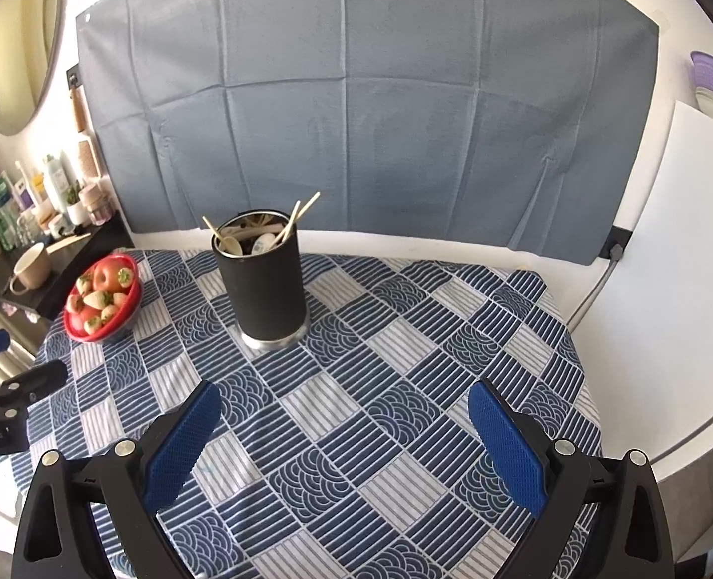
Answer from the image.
Depth check: is the surface at column 459, row 97 in front of the surface at column 475, row 455 from the camera's point of view? No.
Depth check: is the surface at column 470, row 118 in front of the surface at column 331, row 40 from the camera's point of view? No.
Find the distance between the surface at column 475, row 455 and the surface at column 460, row 304. A rough figure will do. 0.25 m.
Depth reading at the surface at column 500, row 275? A rough figure will do. 0.54 m.
Could you check if the surface at column 352, row 279 is closer to the camera than 1.2 m? Yes.
how far the surface at column 459, row 97 from the surface at column 470, row 118
A rough figure will do. 0.04 m.
Along the viewing direction, how far away is the surface at column 460, row 304? A rough figure will do. 0.49 m.
